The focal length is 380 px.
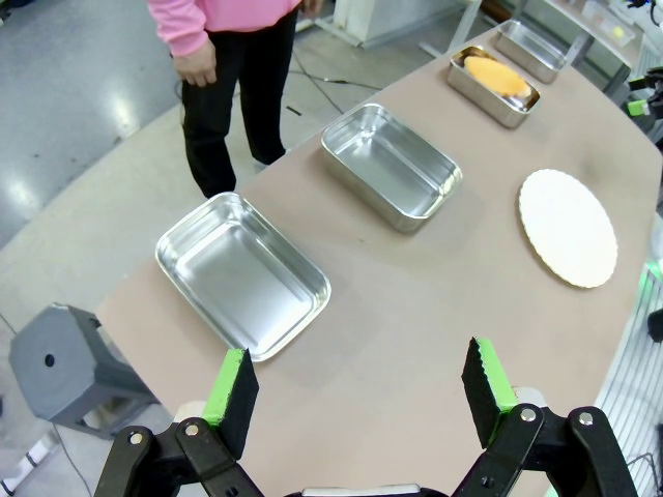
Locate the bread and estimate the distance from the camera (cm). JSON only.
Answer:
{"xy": [495, 76], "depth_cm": 63.1}

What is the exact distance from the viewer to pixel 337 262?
1.557 ft

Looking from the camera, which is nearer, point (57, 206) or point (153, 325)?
point (153, 325)

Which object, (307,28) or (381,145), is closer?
(381,145)

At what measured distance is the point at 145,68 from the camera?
179.7cm

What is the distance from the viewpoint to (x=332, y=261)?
0.474 metres

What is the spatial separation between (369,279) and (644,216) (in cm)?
65.9

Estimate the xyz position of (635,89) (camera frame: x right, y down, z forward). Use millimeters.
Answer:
(551, -298, 469)

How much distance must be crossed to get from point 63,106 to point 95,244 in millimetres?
986

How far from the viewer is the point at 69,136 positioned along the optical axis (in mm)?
1557

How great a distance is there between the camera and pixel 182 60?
65.0cm

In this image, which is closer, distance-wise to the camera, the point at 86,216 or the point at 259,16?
the point at 259,16

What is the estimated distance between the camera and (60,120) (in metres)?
1.587

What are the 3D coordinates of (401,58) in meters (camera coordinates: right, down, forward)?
(0.429, -1.196, 2.061)

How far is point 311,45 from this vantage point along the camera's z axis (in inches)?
79.28

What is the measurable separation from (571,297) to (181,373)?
21.99 inches

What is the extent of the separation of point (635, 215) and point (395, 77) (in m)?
1.674

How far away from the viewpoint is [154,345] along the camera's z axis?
1.291 feet
